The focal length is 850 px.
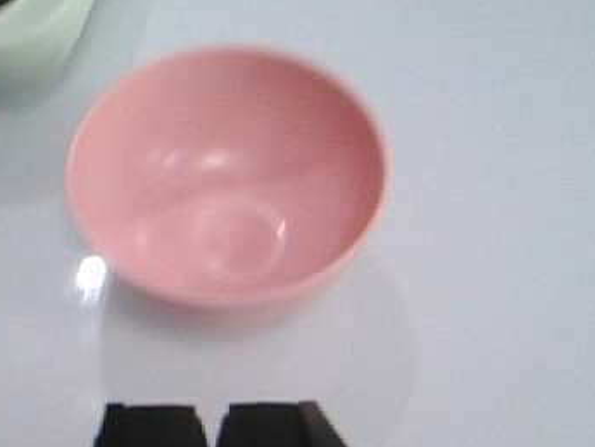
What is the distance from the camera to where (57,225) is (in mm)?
400

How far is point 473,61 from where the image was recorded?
1.595 feet

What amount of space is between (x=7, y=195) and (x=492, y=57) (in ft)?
0.897

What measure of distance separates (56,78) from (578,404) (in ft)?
1.003

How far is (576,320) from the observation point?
1.278ft

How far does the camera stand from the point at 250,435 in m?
0.104

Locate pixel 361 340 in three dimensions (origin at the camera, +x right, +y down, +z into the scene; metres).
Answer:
(0.027, 0.051, 0.375)

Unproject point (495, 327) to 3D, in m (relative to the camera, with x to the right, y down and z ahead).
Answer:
(0.086, 0.045, 0.384)

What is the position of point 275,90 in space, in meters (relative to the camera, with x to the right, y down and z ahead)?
(-0.011, -0.064, 0.412)

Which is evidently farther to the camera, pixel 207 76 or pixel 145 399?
pixel 207 76

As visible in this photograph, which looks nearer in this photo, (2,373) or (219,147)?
(2,373)

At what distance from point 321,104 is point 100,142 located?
0.103 metres

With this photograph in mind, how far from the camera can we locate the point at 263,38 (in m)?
0.490

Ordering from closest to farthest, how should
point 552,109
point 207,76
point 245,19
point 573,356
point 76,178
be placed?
point 76,178 < point 573,356 < point 207,76 < point 552,109 < point 245,19

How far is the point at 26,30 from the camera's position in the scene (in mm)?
392

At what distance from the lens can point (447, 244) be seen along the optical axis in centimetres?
40.9

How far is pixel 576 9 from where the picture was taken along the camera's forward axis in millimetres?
517

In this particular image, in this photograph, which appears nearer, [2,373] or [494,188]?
[2,373]

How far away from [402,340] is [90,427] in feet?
0.455

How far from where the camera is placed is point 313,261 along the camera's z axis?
37.5 cm

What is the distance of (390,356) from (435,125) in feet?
0.460

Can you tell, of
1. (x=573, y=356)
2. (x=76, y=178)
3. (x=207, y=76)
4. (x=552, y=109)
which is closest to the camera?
(x=76, y=178)

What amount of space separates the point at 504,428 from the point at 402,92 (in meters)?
0.193
